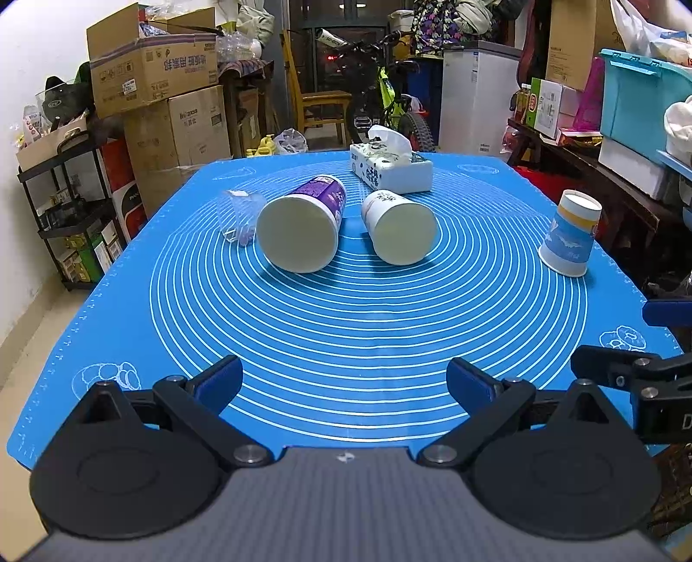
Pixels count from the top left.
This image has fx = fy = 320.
[request] Is the tissue box at (392, 166) located more distant from the camera compared to the purple cup at (303, 225)?
[reply] Yes.
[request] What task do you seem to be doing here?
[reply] Probably handling or stacking paper cups
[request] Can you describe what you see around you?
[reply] I'm looking across a blue table covering patterned with white curved lines, with a few items on it, including paper cups and a box of tissues. My black and blue gripper is in the foreground, and another gripper is partly visible at the right. The room behind is cluttered with cardboard boxes, storage bins, a wooden chair and a bicycle.
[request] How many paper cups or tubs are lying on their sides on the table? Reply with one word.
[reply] Two
[request] By what amount is the bicycle at (390, 99) deeper than the spot at (188, 63), in inches?
[reply] 14.0
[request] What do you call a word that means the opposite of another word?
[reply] An antonym
[request] distance camera the white cup at (400, 226)
Report lengths in inches.
[reply] 12.1
